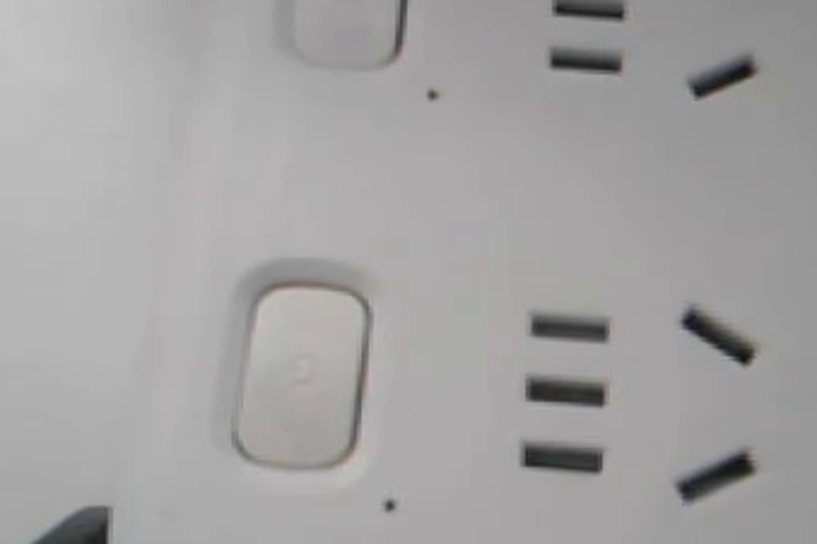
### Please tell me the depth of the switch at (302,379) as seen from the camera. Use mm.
101 mm.

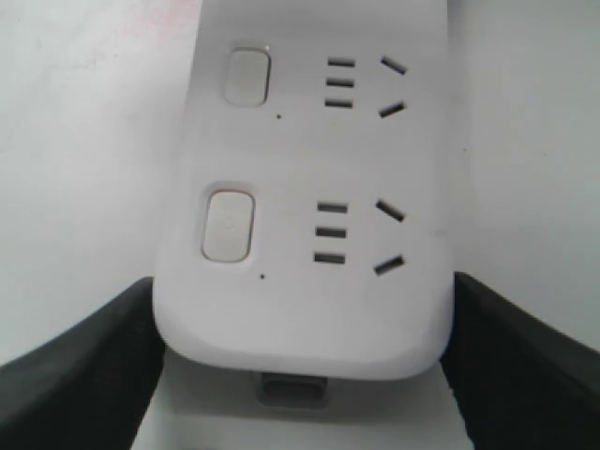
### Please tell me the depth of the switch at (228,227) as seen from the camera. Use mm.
101 mm.

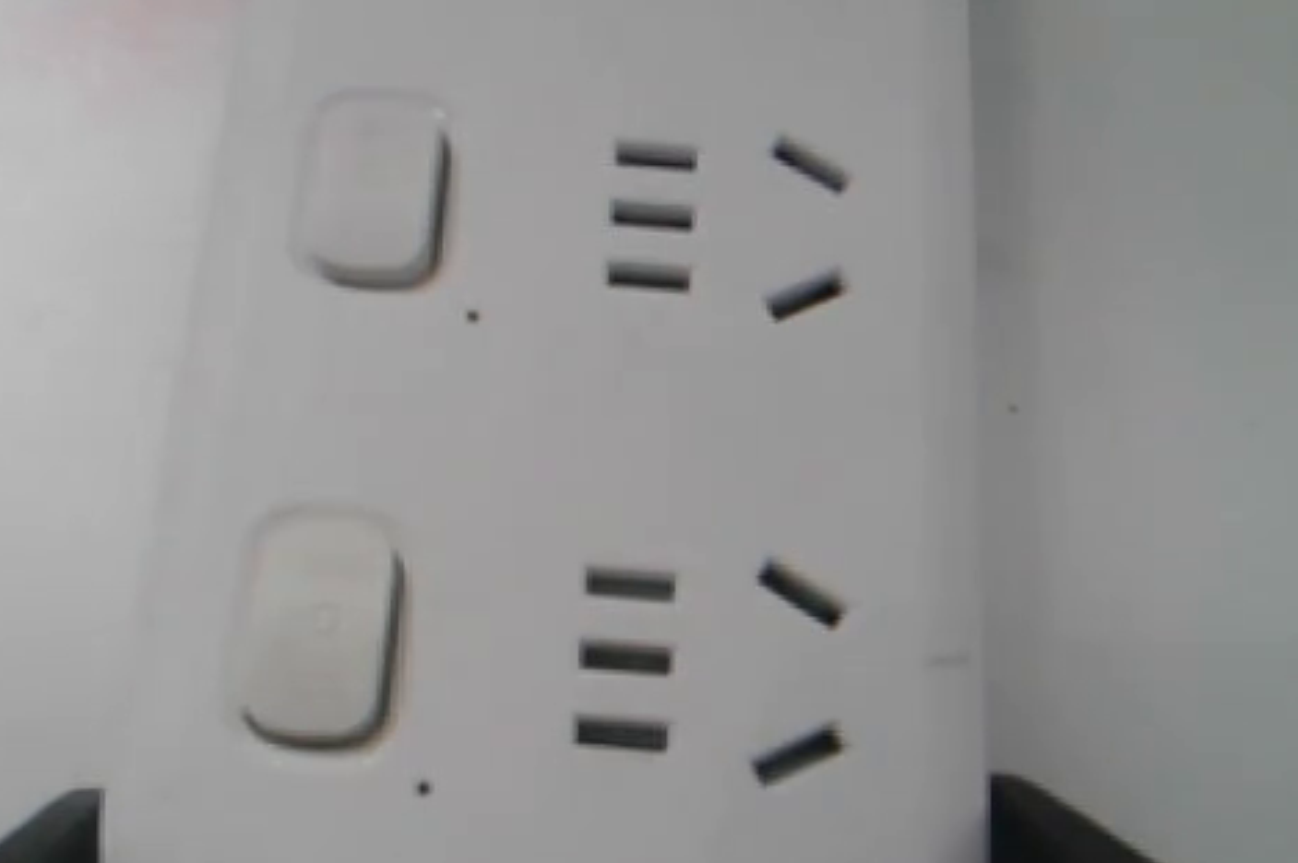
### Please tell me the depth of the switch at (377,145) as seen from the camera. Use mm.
114 mm.

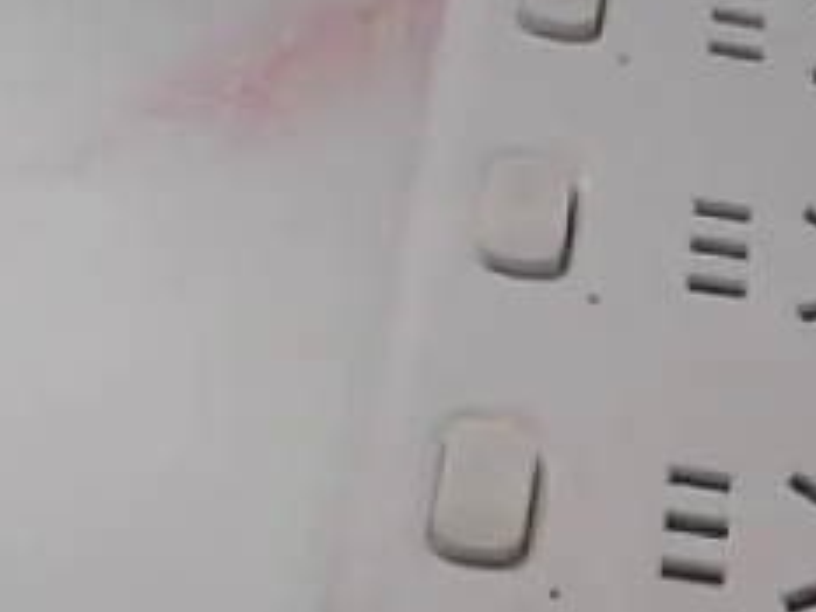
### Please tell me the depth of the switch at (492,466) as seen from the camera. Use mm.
191 mm.

